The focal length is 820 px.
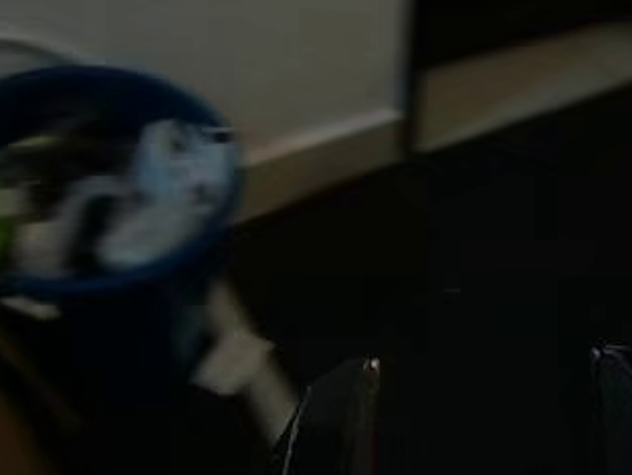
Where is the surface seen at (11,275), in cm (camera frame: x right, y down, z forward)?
(-24.5, 3.2, 71.0)

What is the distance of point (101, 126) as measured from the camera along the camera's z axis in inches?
35.16

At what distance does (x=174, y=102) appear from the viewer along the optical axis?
34.90 inches

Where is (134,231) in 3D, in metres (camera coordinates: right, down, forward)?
(-0.168, -0.005, 0.808)

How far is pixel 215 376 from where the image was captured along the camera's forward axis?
97.9 cm

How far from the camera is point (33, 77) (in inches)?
33.95

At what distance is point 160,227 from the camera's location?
80.8 cm

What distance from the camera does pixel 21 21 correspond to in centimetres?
88.1

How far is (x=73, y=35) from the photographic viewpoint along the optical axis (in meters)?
0.912

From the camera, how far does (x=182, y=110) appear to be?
882 millimetres

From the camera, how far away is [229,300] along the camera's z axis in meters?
1.060
